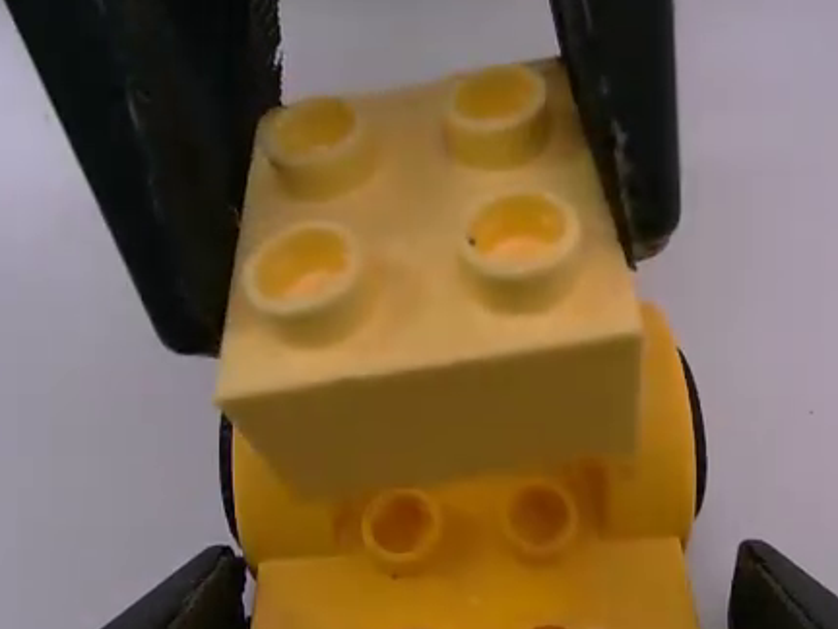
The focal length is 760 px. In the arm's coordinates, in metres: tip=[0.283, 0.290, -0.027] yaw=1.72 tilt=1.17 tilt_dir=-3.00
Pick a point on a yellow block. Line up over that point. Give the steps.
Yellow block: at (433, 325)
Where the gripper would land: (491, 589)
Offset right in the image ~ -0.004 m
Offset up in the image ~ 0.000 m
Image right, in the arm's axes = (cos(yaw), sin(yaw)) = (cos(1.72), sin(1.72)) = (-0.149, 0.989)
Image up, in the arm's axes = (-sin(yaw), cos(yaw)) = (-0.989, -0.149)
Move = offset right * image right + offset up * image up = -0.004 * (-0.149, 0.989) + 0.000 * (-0.989, -0.149) = (0.001, -0.004) m
Target = tip + move = (0.283, 0.290) + (0.001, -0.004) = (0.284, 0.286) m
Distance to move = sqrt(0.001**2 + (-0.004)**2) = 0.004 m
Lined up before moving (within 0.02 m)? 0.004 < 0.02, so yes
